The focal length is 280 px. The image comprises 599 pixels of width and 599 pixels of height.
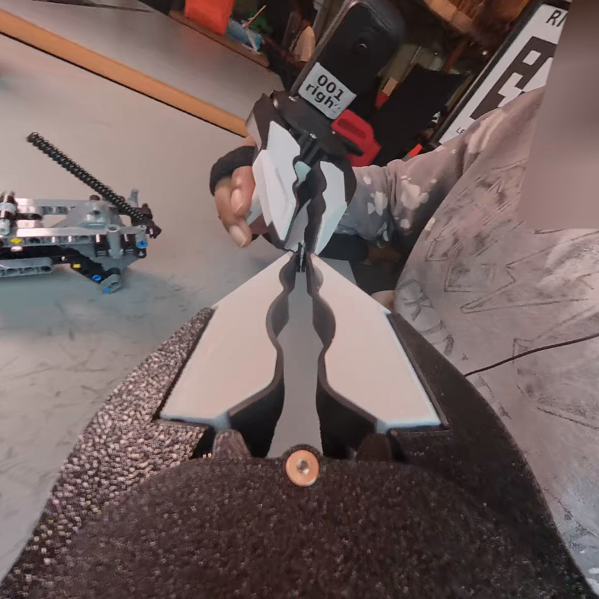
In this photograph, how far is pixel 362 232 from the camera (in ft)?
1.348

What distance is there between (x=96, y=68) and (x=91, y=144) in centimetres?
28.8

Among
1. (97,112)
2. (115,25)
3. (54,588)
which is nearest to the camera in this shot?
(54,588)

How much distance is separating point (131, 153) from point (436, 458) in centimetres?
45.6

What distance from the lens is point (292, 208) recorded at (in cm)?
15.5

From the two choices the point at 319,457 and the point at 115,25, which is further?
the point at 115,25

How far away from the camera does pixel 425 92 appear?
3.234 ft

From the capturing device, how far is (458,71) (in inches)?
172.53

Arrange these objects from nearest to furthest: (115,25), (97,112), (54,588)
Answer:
1. (54,588)
2. (97,112)
3. (115,25)

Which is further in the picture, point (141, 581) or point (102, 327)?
point (102, 327)

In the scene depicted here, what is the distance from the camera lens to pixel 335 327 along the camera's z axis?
9.0 centimetres

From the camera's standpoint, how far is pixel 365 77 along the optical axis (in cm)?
20.3

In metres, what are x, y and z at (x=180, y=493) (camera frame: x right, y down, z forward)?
(-0.020, 0.033, 0.050)

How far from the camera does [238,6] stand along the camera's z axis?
357.8 cm

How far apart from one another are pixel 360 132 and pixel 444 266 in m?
0.886

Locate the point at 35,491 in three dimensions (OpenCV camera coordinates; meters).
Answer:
(-0.120, 0.087, 0.135)

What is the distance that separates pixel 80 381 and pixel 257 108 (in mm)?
205

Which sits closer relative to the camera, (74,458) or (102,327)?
(74,458)

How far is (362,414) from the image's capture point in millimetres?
67

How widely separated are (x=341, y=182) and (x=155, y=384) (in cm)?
18.7

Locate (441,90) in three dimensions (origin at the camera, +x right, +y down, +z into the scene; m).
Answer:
(0.479, -0.702, 0.908)

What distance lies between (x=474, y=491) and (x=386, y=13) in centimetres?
24.7

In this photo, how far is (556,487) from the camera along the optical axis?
0.172 metres
